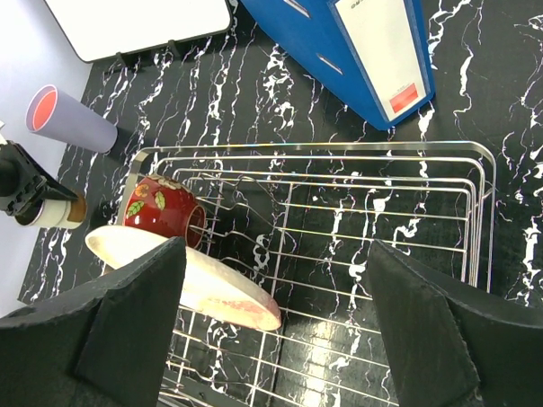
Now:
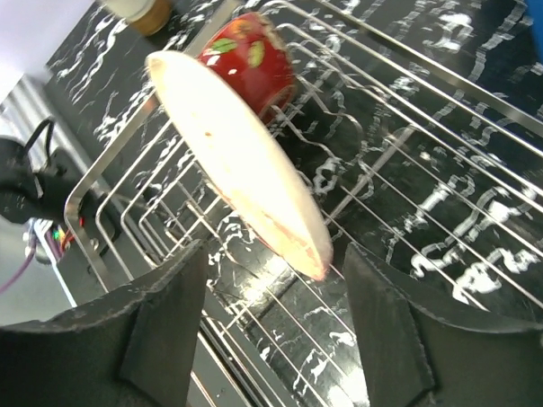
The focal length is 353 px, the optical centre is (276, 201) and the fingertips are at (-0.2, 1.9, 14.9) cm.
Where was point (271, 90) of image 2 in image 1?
[184, 217]
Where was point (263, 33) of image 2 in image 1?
[159, 185]
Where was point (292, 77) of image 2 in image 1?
[195, 200]
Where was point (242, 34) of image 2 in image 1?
[145, 193]
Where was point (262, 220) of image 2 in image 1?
[227, 308]
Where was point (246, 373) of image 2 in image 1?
out of view
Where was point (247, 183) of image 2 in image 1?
[197, 286]
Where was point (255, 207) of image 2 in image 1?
[216, 301]
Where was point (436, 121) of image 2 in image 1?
[308, 174]
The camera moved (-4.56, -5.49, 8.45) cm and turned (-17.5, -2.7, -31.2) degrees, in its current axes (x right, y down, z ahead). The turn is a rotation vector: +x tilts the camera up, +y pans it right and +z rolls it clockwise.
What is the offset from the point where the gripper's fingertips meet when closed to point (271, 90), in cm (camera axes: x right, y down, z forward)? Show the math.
In image 1: (184, 217)
Lens distortion: small
With the camera's turn undone = (184, 217) rotated by (17.5, 2.7, 31.2) degrees = (231, 64)
Parallax in x = 231 - 271 = -40 px
Pixels from centre = 231 - 276 = -45 px
Depth = (focal length × move right - pixels from centre × move ahead) / parallax = (353 × (-4.56) - (-45) × 8.45) / (-40) = (-1609.68 - (-380.25)) / (-40) = -1229.43 / (-40) = 30.7 cm
Right of the camera = (x - centre x) × depth / focal length = (271 - 276) × 30.7 / 353 = -0.4 cm
Down from the camera = (y - centre y) × depth / focal length = (90 - 201) × 30.7 / 353 = -9.7 cm
From the fingertips = (right, down, depth) - fingertips = (-0.4, -9.7, 30.7) - (-0.2, 1.9, 14.9) = (-0.2, -11.6, 15.8) cm
Between the fingers? no
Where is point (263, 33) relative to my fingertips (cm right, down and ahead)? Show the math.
In image 1: (159, 185)
Lens distortion: small
With the camera's turn undone = (159, 185) rotated by (17.5, 2.7, 31.2) degrees = (224, 18)
Parallax in x = 224 - 263 = -39 px
Pixels from centre = 224 - 276 = -52 px
Depth = (focal length × move right - pixels from centre × move ahead) / parallax = (353 × (-4.56) - (-52) × 8.45) / (-39) = (-1609.68 - (-439.4)) / (-39) = -1170.28 / (-39) = 30.0 cm
Right of the camera = (x - centre x) × depth / focal length = (263 - 276) × 30.0 / 353 = -1.1 cm
Down from the camera = (y - centre y) × depth / focal length = (33 - 201) × 30.0 / 353 = -14.3 cm
From the fingertips = (right, down, depth) - fingertips = (-1.1, -14.3, 30.0) - (-0.2, 1.9, 14.9) = (-0.9, -16.2, 15.1) cm
Between the fingers? no
